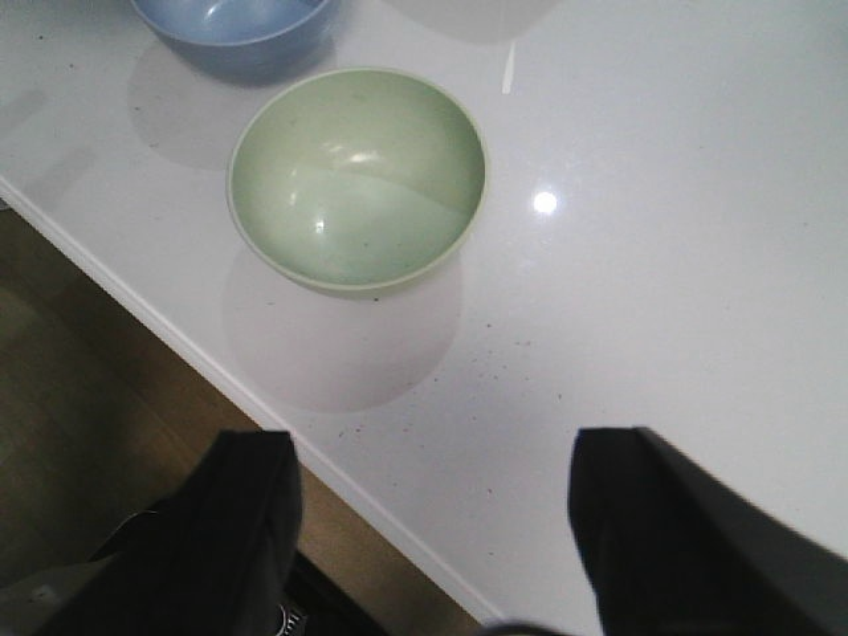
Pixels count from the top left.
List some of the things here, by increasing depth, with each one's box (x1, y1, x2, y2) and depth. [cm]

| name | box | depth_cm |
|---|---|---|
| green bowl | [228, 69, 486, 292] | 38.2 |
| blue bowl | [131, 0, 339, 83] | 45.2 |

